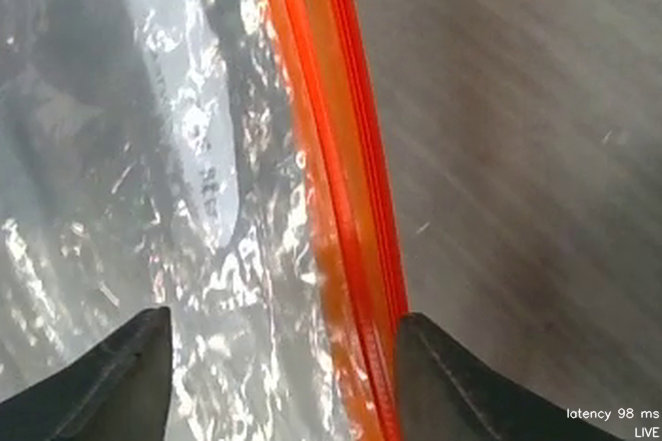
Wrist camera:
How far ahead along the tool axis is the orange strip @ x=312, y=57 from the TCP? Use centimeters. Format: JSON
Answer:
{"answer_cm": 3.4}
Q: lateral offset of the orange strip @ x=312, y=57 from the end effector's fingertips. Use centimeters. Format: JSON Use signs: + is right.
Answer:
{"right_cm": 0.6}
